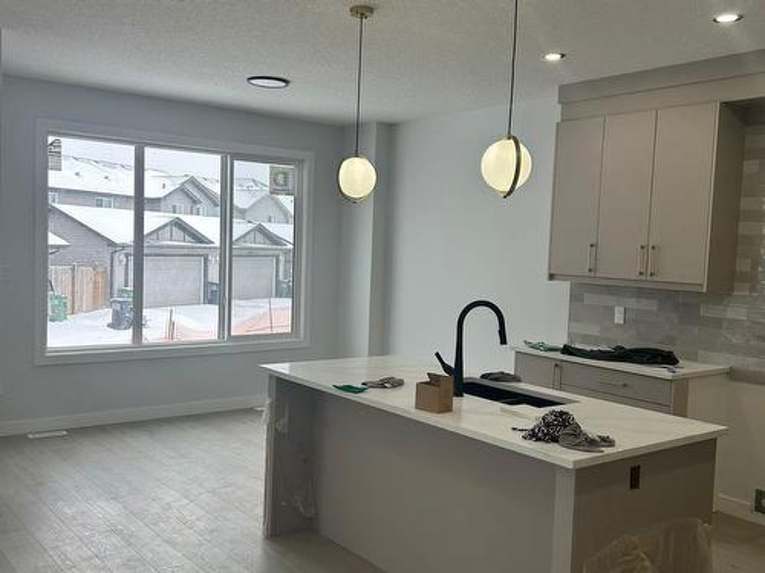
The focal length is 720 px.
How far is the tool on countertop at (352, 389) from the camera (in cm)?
304.1
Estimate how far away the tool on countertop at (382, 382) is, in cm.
317.8
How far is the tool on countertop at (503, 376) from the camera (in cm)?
341.4
